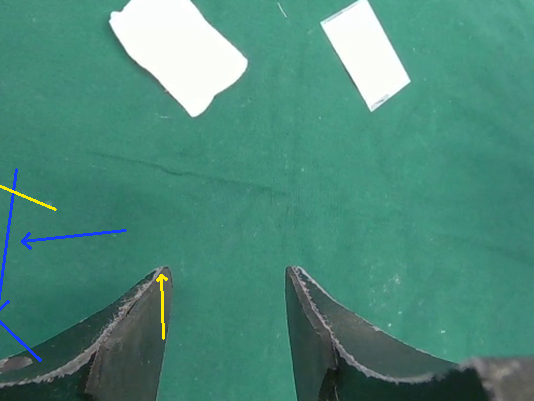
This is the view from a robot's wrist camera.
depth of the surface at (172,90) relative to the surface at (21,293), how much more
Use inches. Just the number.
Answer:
2
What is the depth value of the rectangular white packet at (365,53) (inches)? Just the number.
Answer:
12
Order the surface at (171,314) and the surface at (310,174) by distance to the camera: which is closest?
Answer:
surface at (171,314)
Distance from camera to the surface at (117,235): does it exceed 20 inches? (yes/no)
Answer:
no
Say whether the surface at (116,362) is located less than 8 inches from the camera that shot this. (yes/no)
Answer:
yes
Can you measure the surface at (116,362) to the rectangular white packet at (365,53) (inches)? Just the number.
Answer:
11
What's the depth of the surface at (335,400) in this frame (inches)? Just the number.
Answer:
3
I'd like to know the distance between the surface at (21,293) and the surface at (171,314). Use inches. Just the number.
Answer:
3
